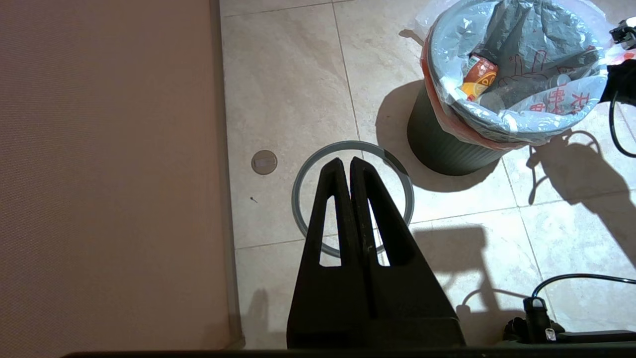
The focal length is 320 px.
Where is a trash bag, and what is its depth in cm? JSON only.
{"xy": [542, 38], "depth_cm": 51.8}
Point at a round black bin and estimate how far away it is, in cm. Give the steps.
Pixel: (453, 157)
Edge pixels: (411, 115), (479, 168)
Size in the image = √((479 - 411)² + (168 - 115)²) = 86 px
Actual size ≈ 17.2 cm
Distance from the camera = focal length · actual size / size in the image = 320 · 17.2 / 86 = 64.0 cm
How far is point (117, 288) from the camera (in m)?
0.308
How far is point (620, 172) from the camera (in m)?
0.684
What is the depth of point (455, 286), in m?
0.636
